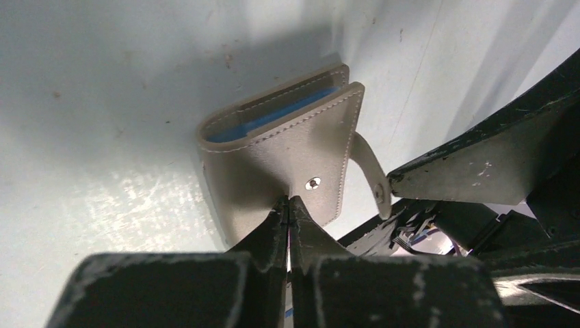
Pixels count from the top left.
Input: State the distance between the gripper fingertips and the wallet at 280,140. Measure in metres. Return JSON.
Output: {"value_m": 0.043}
